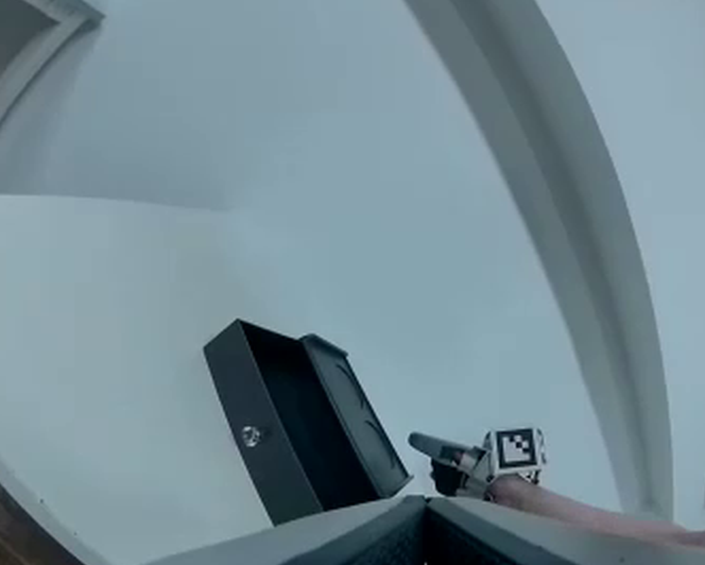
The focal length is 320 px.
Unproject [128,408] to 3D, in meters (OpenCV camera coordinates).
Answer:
(-0.176, 0.088, 0.217)

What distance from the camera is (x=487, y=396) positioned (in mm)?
711

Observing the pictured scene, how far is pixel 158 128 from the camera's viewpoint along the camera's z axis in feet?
2.114

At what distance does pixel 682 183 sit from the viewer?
496 mm

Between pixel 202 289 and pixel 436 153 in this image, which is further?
pixel 436 153

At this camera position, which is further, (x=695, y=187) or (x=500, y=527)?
(x=695, y=187)

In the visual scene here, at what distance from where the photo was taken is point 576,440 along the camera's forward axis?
0.720 m

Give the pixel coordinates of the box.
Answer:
(289, 423)

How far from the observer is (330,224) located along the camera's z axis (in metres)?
0.677

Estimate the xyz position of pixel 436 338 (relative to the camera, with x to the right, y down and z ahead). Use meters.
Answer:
(0.189, 0.126, 0.703)

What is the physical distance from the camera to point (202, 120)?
2.118 ft

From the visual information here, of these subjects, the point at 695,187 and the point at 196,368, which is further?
the point at 695,187

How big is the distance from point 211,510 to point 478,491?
0.315 metres

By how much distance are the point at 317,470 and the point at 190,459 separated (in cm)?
18.3

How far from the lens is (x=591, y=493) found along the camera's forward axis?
2.464ft

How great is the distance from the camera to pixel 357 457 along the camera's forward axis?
1.159 feet

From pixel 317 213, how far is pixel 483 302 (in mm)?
412

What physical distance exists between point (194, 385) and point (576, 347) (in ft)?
2.745
